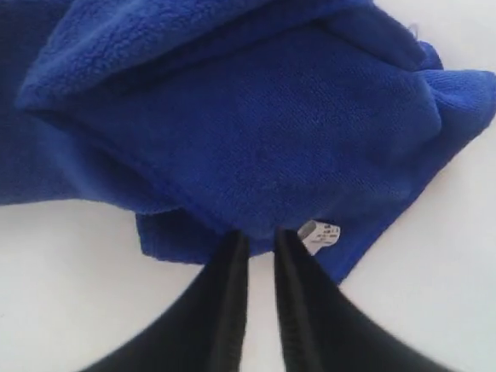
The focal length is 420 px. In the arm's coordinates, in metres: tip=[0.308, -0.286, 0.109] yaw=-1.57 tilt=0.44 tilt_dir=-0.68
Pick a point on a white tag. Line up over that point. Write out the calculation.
White tag: at (320, 235)
Going straight down, the gripper lands at: (208, 211)
Gap right in the picture ≈ 0.052 m
Gap up in the picture ≈ -0.012 m
Picture right, in the arm's axes = (cos(yaw), sin(yaw)) = (cos(-1.57), sin(-1.57)) = (0.001, -1.000)
Picture up, in the arm's axes = (-sin(yaw), cos(yaw)) = (1.000, 0.001)
Move = gap right × picture right + gap up × picture up = 0.052 × (0.001, -1.000) + (-0.012) × (1.000, 0.001) = (-0.012, -0.052) m
Target = tip + move = (0.308, -0.286) + (-0.012, -0.052) = (0.296, -0.338) m
Distance to move = √((-0.012)² + (-0.052)²) = 0.053 m
Lined up to begin with (within 0.02 m)? 0.053 ≥ 0.02, so no
